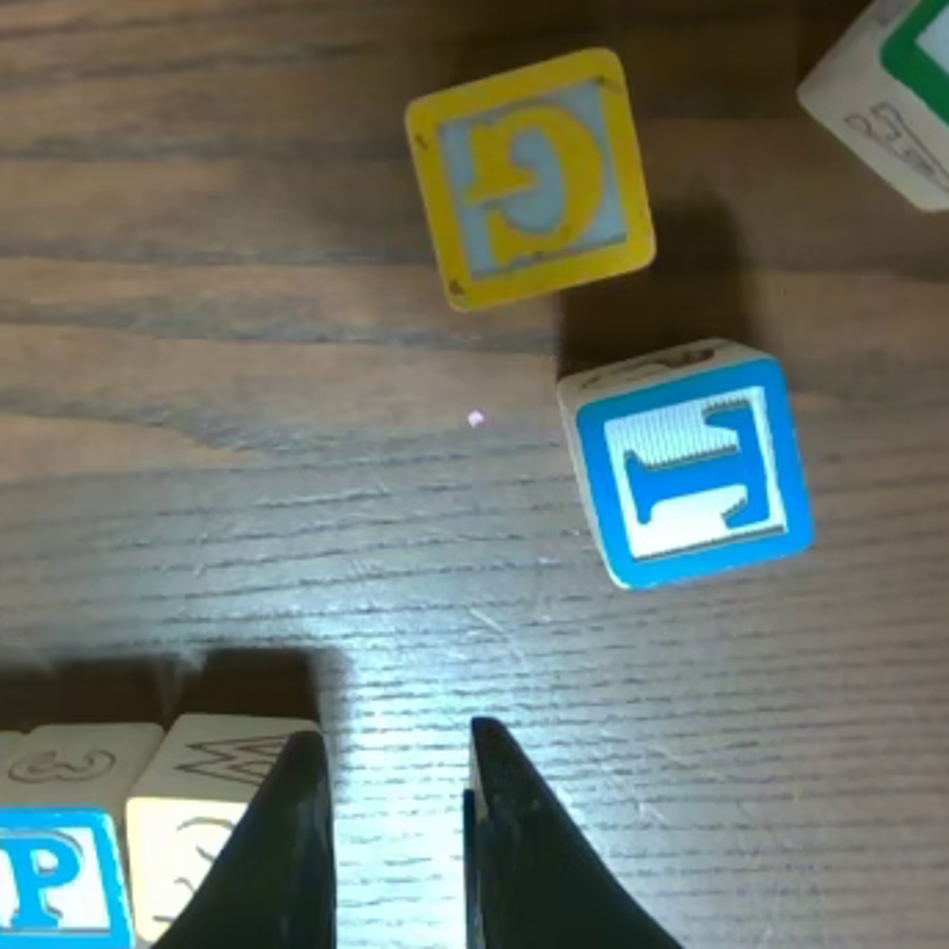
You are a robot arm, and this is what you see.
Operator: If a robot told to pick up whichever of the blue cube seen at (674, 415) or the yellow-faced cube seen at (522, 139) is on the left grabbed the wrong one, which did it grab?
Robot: The blue cube.
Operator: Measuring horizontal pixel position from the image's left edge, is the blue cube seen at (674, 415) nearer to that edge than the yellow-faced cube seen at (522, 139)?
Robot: No.
